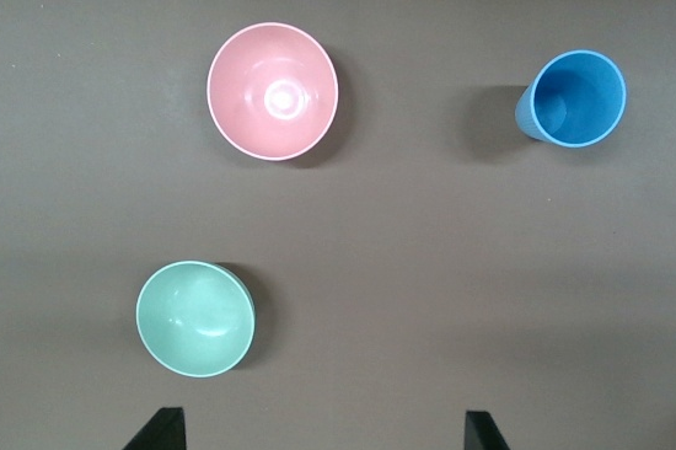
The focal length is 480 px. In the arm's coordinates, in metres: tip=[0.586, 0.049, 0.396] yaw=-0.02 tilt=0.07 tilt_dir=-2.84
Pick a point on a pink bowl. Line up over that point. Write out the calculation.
Pink bowl: pixel (272, 79)
Going straight down, the gripper lands at: (372, 251)
Error right in the picture ≈ -0.107 m
Error up in the picture ≈ 0.194 m
Picture right, in the arm's axes = (cos(yaw), sin(yaw)) = (cos(-0.02), sin(-0.02)) = (1.000, -0.020)
Picture up, in the arm's axes = (-sin(yaw), cos(yaw)) = (0.020, 1.000)
Move = error right * picture right + error up * picture up = -0.107 * (1.000, -0.020) + 0.194 * (0.020, 1.000) = (-0.103, 0.196) m
Goal = tip + move = (0.586, 0.049) + (-0.103, 0.196) = (0.483, 0.245) m
Distance to move = sqrt((-0.103)^2 + 0.196^2) = 0.221 m
Lined up already (within 0.02 m)? 0.221 >= 0.02, so no
